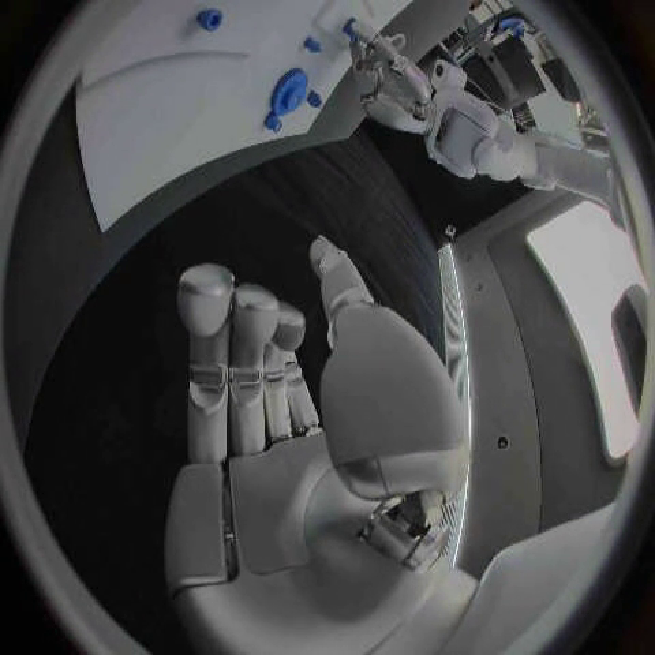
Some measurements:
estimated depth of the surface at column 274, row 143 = 27.2 cm.
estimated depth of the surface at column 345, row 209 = 112.7 cm.
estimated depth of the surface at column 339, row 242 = 97.4 cm.
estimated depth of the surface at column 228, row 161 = 20.9 cm.
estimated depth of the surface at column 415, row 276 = 158.5 cm.
